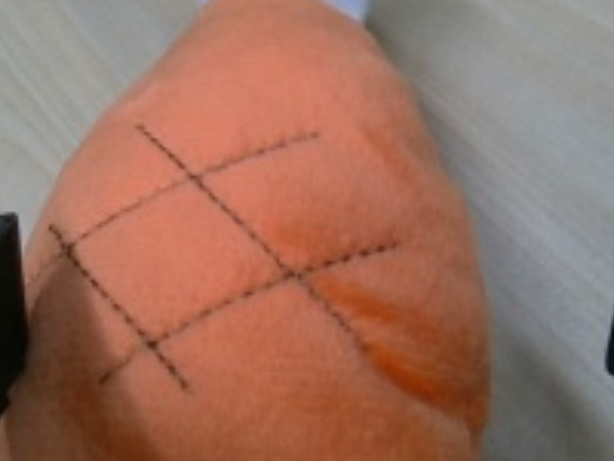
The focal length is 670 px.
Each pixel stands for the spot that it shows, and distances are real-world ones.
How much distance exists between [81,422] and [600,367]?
0.09 m

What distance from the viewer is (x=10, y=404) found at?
81mm

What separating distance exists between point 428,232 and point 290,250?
0.02 m

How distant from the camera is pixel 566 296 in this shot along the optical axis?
130 millimetres

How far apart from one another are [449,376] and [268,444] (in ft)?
0.08

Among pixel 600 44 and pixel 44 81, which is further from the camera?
pixel 44 81

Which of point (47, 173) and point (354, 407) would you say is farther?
point (47, 173)

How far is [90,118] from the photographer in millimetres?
170

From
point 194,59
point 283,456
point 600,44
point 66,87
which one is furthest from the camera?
point 66,87

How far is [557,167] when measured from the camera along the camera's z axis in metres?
0.14

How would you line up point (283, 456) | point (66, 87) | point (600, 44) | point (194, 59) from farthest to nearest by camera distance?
point (66, 87) > point (600, 44) > point (194, 59) > point (283, 456)

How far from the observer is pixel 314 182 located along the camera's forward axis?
0.09 m

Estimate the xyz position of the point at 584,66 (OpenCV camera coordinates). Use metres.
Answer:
(0.061, -0.037, 0.152)

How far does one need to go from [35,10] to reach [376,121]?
140mm

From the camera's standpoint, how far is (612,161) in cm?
14.1

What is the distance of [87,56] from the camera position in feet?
0.59

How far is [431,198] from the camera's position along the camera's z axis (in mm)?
99

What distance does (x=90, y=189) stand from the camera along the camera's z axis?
9.1cm

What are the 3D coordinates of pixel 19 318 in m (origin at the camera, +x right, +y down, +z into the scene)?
(-0.037, 0.011, 0.084)

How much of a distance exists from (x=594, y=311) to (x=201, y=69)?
8.4 cm

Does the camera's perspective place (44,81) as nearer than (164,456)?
No

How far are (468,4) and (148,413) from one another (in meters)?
0.13

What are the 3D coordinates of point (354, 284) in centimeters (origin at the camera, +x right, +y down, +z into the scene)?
(0.6, 0.7, 8.7)
